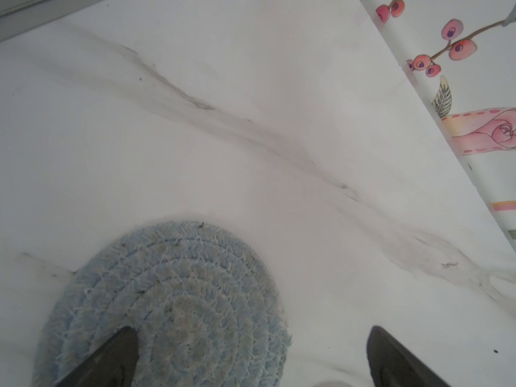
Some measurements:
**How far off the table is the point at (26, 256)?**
Roughly 0 millimeters

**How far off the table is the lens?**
Roughly 122 millimeters

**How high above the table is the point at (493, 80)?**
Roughly 27 millimeters

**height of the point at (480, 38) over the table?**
Roughly 33 millimeters

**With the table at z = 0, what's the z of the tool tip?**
Roughly 28 millimeters

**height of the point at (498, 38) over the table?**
Roughly 41 millimeters

